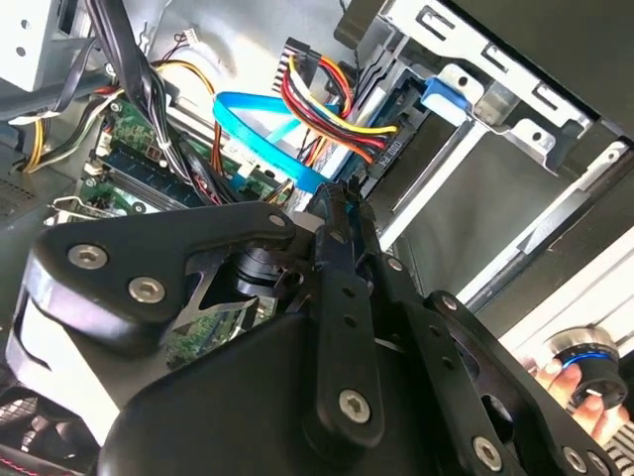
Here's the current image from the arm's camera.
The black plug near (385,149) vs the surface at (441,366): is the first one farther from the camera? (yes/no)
Yes.
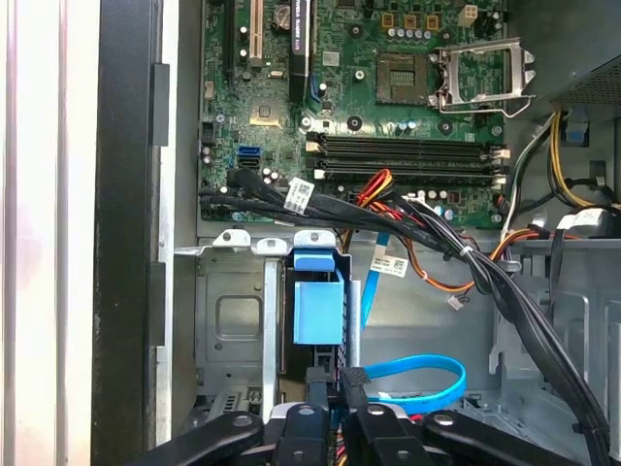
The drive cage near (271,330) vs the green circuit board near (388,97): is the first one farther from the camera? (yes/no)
No.
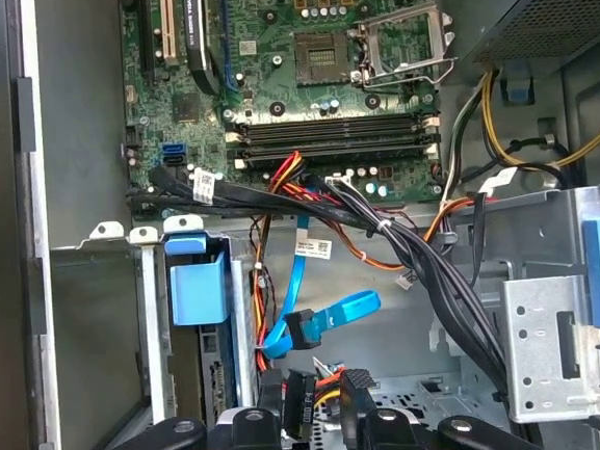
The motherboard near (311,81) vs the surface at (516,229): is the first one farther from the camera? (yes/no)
Yes.
